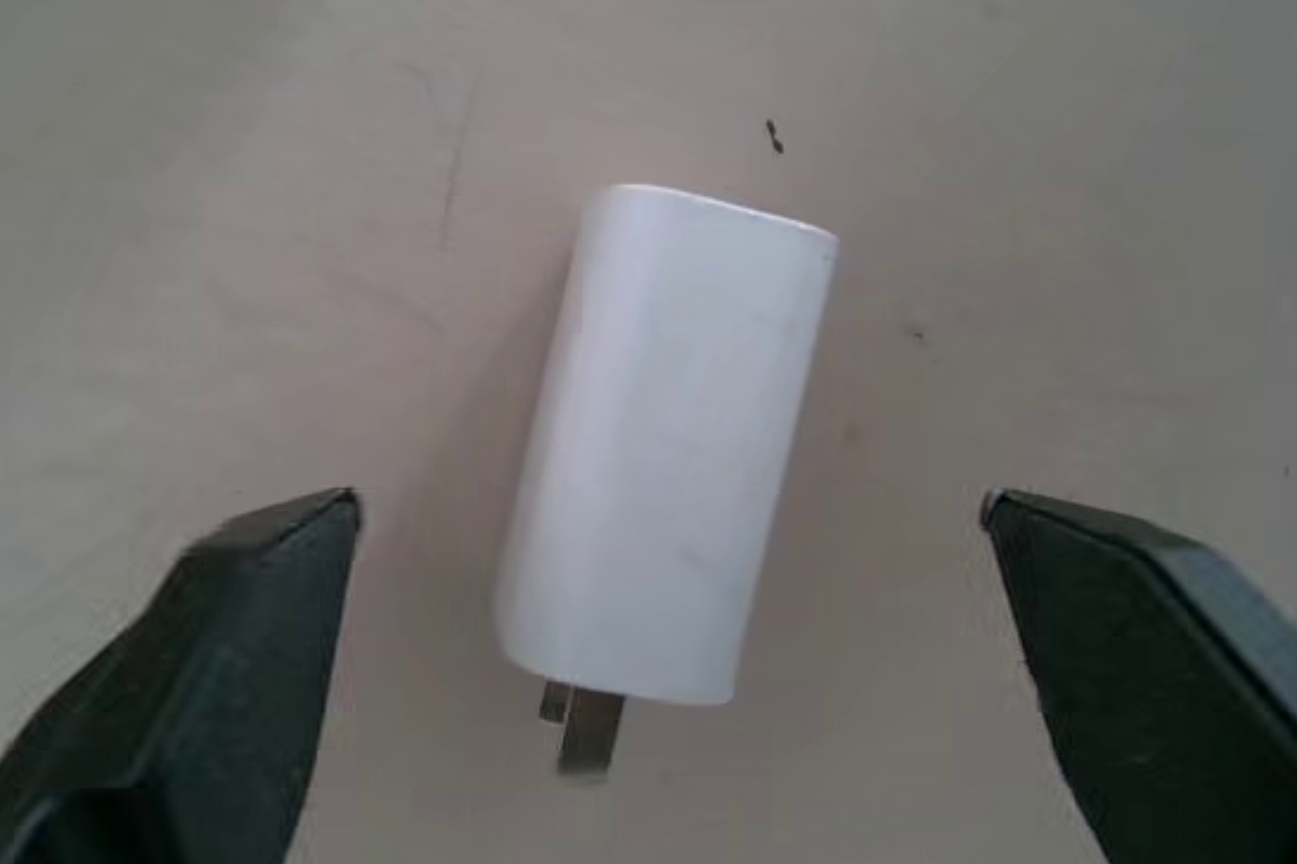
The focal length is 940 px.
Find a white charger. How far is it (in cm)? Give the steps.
Pixel: (694, 294)
Edges: (527, 459), (773, 517)
Span in the image = sqrt((773 - 527)**2 + (517 - 459)**2) = 253 px
Physical span ~ 3.2 cm
Distance from the camera = focal length * physical span / span in the image = 940 * 3.2 / 253 = 11.9 cm
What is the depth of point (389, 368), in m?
0.121
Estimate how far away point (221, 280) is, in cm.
11.4
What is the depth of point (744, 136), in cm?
12.7
